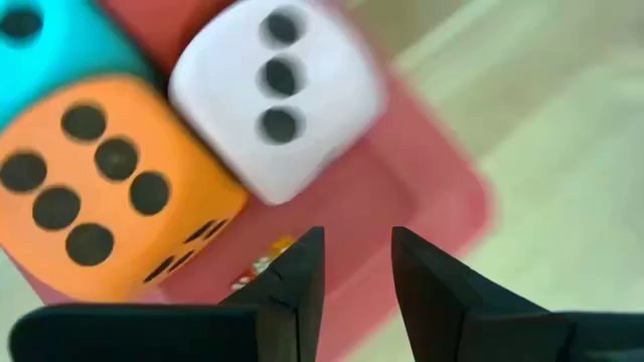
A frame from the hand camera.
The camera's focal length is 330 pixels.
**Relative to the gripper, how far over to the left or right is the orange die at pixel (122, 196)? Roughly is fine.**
3in to the left.

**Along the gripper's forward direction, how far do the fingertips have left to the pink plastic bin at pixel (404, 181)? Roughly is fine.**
~4in.

